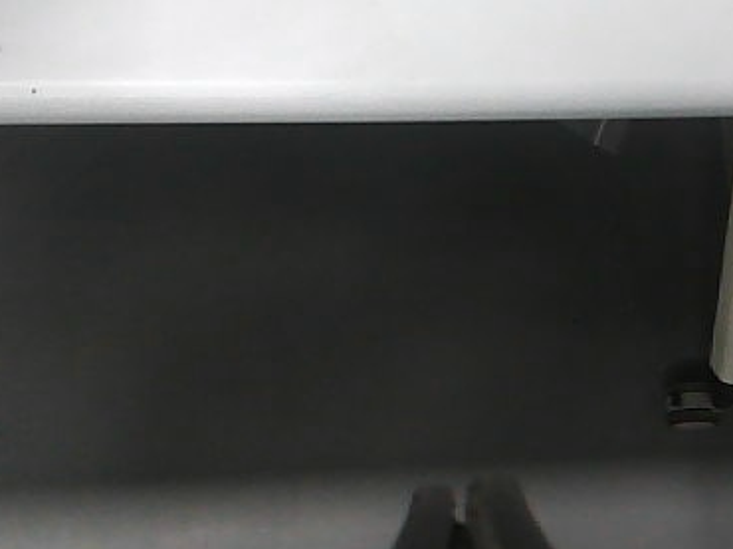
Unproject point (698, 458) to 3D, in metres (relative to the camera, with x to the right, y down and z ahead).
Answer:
(0.378, 0.210, 1.083)

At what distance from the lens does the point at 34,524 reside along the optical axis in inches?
42.90

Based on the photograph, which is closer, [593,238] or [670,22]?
[670,22]

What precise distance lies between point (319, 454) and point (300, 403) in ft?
0.20

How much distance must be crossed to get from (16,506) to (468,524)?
1.09 metres

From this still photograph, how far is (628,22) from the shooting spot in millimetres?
415

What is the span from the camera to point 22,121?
411 mm

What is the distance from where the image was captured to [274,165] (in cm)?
115.4

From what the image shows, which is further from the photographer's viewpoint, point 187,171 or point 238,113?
point 187,171

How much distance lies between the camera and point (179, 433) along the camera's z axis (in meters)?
1.10

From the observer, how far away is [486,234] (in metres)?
1.15

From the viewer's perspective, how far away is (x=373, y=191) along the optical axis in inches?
45.39

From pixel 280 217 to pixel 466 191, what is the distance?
221mm

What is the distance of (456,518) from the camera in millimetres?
103

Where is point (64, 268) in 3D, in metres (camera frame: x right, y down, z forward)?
(-0.334, -0.006, 1.127)

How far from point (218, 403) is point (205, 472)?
7.7 centimetres

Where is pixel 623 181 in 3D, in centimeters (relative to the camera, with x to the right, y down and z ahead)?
(31.1, -11.3, 116.2)

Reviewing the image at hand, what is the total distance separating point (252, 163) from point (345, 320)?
0.695ft

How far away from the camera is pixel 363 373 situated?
1.11 metres

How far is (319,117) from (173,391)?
0.75 m
